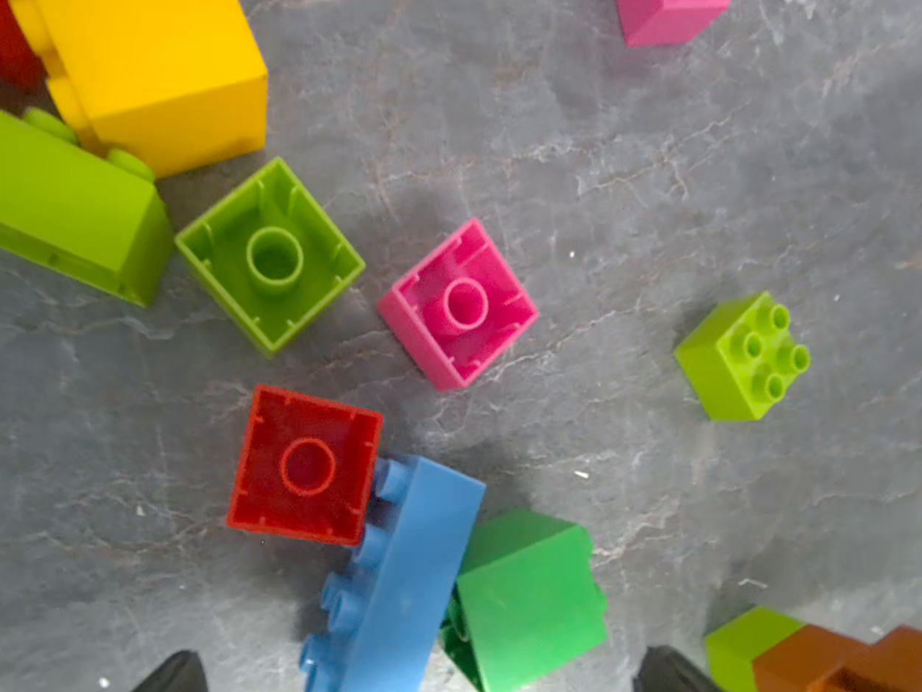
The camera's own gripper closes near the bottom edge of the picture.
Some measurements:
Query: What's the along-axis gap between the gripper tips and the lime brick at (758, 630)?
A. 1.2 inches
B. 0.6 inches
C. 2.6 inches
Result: C
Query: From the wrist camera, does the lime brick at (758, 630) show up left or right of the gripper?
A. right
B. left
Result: A
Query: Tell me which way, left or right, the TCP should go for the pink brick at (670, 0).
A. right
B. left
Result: A
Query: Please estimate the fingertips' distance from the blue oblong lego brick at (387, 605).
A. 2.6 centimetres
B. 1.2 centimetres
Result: A
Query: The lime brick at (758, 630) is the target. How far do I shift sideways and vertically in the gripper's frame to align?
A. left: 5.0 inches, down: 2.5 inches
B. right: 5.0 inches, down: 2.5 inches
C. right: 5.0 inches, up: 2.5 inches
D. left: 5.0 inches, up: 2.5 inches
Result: B
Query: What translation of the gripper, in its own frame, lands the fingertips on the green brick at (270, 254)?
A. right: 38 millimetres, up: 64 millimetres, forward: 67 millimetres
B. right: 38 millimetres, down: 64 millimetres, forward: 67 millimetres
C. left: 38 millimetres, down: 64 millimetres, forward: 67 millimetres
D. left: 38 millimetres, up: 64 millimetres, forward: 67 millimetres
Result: D
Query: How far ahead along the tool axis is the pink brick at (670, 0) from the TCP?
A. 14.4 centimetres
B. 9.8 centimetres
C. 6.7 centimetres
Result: A
